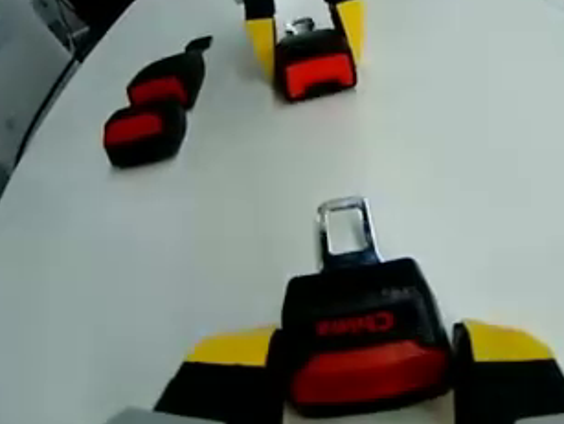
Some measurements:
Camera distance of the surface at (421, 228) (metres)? 0.160 m
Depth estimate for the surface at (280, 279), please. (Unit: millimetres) 160 mm
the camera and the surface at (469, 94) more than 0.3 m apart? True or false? False
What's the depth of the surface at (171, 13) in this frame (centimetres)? 51.8 cm
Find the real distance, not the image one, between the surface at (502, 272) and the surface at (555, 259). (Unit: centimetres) 2.5 cm
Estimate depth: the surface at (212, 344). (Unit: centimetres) 10.0 cm
